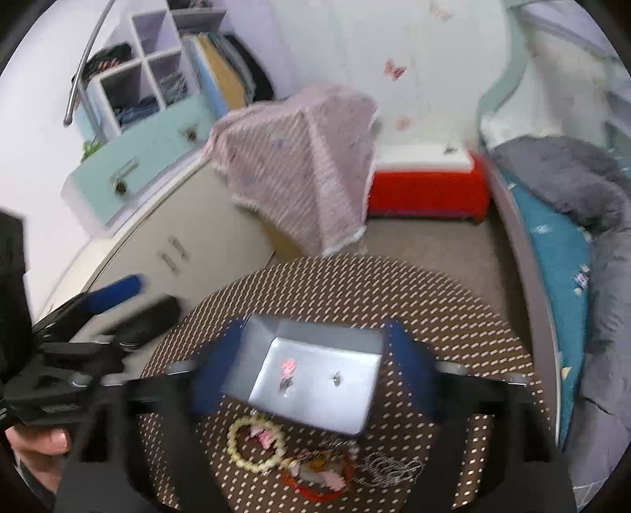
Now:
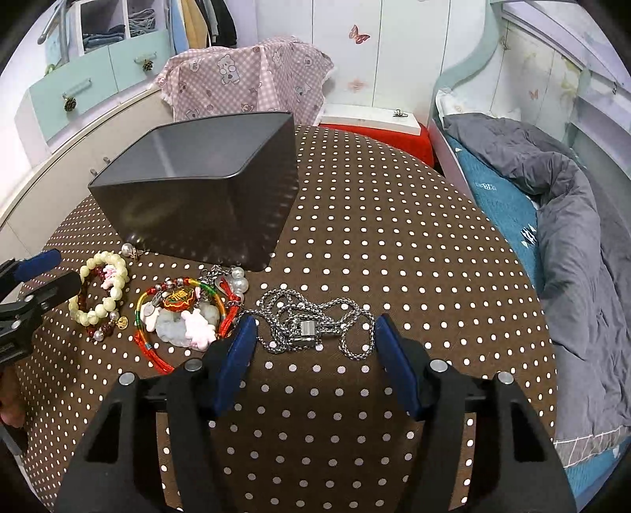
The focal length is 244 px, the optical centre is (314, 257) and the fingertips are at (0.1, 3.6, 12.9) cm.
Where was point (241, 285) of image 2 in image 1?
[356, 452]
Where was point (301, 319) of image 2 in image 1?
[392, 475]
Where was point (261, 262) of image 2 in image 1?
[366, 429]
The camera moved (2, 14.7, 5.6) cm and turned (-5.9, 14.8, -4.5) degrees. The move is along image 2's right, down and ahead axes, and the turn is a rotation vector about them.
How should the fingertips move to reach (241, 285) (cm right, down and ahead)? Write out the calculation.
Match in image 1: (356, 452)
Lens distortion: too large to triangulate
Estimated depth ≈ 13.5 cm
Right of the camera ≈ -4.2 cm
Down from the camera ≈ 1.6 cm
From the fingertips = (right, down, depth) - fingertips = (-4.2, 1.6, 13.5) - (0.1, 3.6, 12.9) = (-4.3, -2.0, 0.6) cm
If I closed now, would that point be between the fingertips? maybe
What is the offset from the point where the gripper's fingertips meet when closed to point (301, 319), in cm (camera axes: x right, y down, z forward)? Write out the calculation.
Match in image 1: (392, 475)
Lens distortion: too large to triangulate
Estimated depth ≈ 12.7 cm
Right of the camera = (x - centre x) × depth / focal length = (301 - 314) × 12.7 / 244 = -0.7 cm
Down from the camera = (y - centre y) × depth / focal length = (319 - 257) × 12.7 / 244 = 3.2 cm
From the fingertips = (right, down, depth) - fingertips = (-0.7, 3.2, 12.7) - (0.1, 3.6, 12.9) = (-0.8, -0.4, -0.2) cm
If I closed now, would that point be between the fingertips? yes
